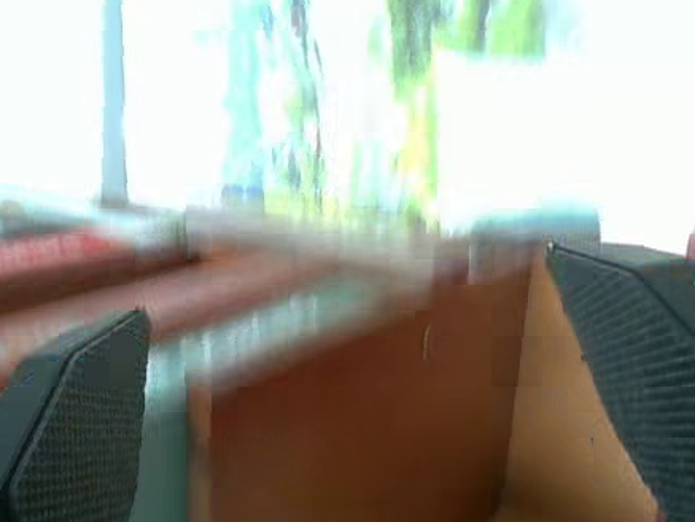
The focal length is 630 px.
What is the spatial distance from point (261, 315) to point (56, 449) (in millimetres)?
159

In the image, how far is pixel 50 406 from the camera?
0.070 m

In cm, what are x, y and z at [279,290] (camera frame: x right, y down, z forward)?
(-2.9, 1.2, 25.8)

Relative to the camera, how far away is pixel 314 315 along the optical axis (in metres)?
0.230

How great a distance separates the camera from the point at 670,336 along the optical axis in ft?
0.244

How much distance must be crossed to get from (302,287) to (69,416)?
194mm

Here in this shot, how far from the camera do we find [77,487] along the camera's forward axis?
7.2 cm

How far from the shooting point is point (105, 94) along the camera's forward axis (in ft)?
2.607

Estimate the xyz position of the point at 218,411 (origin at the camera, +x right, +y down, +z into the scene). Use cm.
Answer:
(-3.6, 4.3, 17.5)

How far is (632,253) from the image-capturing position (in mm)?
90

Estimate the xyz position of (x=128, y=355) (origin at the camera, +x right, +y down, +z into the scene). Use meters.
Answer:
(-0.033, 0.014, 0.092)

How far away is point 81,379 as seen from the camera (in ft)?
0.251

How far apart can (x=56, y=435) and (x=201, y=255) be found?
28.3cm

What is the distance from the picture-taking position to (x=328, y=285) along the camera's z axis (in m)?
0.271

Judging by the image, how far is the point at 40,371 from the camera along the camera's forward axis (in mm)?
76

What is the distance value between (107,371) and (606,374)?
2.70 inches
